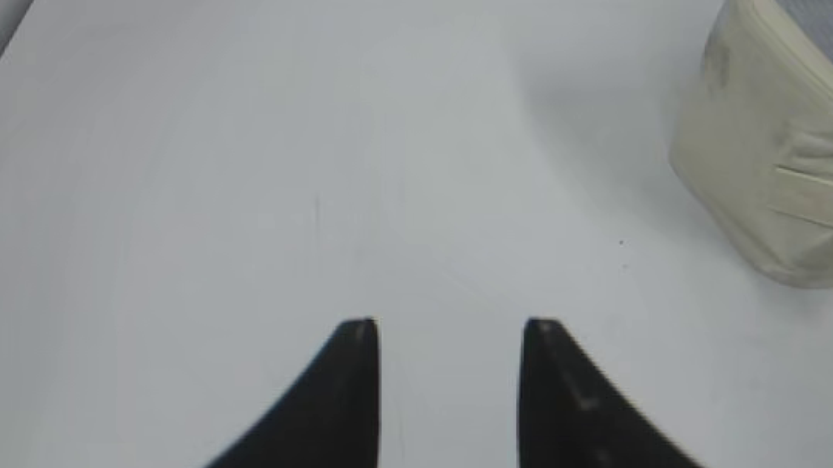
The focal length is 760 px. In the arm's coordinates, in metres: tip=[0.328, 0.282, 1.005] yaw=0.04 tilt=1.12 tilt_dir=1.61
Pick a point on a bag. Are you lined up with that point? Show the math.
Bag: pixel (801, 135)
Going straight down, the gripper lands: below the image
Offset right in the image ~ 0.168 m
Offset up in the image ~ 0.198 m
Image right, in the arm's axes = (cos(yaw), sin(yaw)) = (cos(0.04), sin(0.04)) = (0.999, 0.040)
Image up, in the arm's axes = (-sin(yaw), cos(yaw)) = (-0.040, 0.999)
Move = offset right * image right + offset up * image up = 0.168 * (0.999, 0.040) + 0.198 * (-0.040, 0.999) = (0.160, 0.205) m
Target = tip + move = (0.328, 0.282) + (0.160, 0.205) = (0.488, 0.487) m
Length of the move = sqrt(0.160**2 + 0.205**2) = 0.260 m
Lined up (within 0.02 m)? 0.260 >= 0.02, so no
